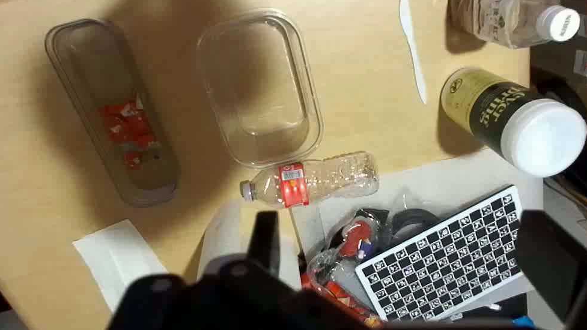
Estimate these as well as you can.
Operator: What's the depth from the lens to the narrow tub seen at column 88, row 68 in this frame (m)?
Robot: 0.604 m
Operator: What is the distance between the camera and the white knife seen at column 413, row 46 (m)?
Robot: 0.625 m
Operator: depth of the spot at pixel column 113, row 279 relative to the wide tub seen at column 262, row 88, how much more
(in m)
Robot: 0.110 m
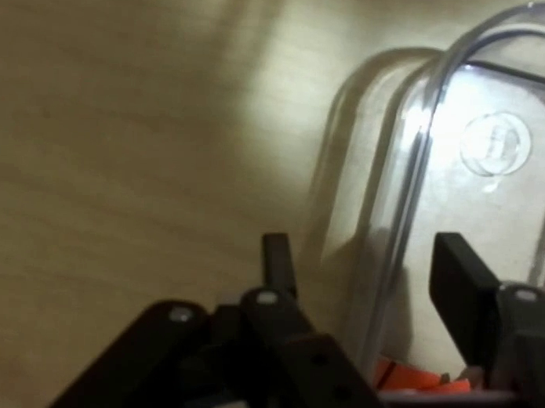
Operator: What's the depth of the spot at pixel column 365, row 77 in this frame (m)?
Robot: 0.193 m
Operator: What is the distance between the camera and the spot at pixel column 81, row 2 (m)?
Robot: 0.182 m
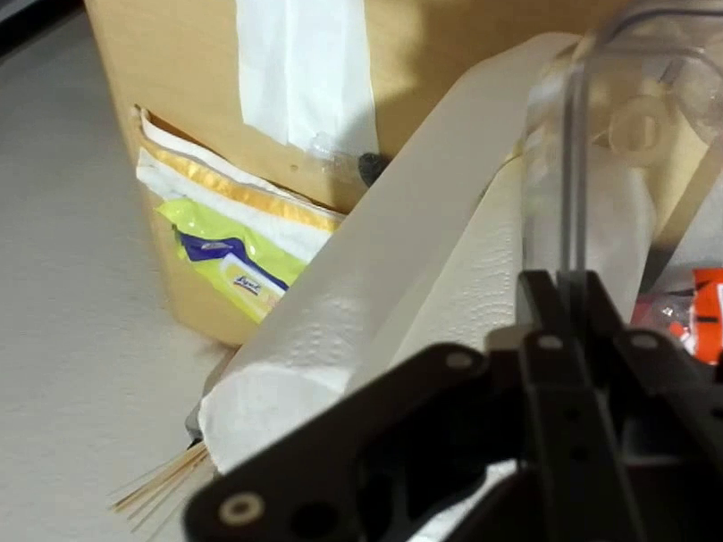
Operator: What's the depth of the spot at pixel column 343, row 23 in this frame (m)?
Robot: 0.442 m
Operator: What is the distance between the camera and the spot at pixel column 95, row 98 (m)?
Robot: 1.180 m
